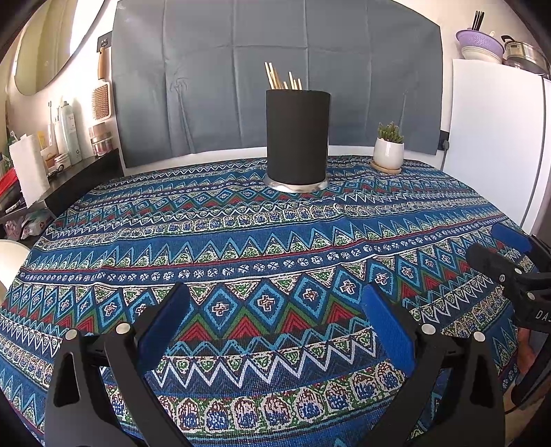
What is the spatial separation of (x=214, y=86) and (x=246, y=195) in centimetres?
38.4

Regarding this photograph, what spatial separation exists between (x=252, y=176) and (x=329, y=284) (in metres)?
0.28

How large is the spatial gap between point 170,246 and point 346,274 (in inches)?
7.58

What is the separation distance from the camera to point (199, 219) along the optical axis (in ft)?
0.91

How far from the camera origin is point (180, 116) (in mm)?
509

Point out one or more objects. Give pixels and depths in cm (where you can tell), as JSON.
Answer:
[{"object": "white pot", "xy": [388, 149], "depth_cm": 42.7}, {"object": "white fridge", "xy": [494, 137]}, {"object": "cluttered dark shelf", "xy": [68, 172]}, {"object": "black cylindrical utensil holder", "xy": [297, 137], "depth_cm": 30.2}, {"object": "patterned tablecloth", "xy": [276, 241], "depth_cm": 23.4}]

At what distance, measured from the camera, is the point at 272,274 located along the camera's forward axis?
0.633ft

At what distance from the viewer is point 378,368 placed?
0.356ft

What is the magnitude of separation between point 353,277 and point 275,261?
0.08 m

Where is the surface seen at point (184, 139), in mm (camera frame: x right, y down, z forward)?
(-265, -245, 548)

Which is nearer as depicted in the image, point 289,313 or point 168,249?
point 289,313

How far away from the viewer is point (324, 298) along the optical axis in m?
0.17

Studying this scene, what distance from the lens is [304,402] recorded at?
94 millimetres

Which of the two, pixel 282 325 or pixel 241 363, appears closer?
pixel 241 363

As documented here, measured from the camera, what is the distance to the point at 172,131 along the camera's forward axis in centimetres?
52.9

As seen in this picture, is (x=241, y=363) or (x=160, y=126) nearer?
(x=241, y=363)

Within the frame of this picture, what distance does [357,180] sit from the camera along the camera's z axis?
1.264ft

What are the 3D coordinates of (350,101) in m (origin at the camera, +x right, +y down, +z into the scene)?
(0.231, -0.377, 0.554)
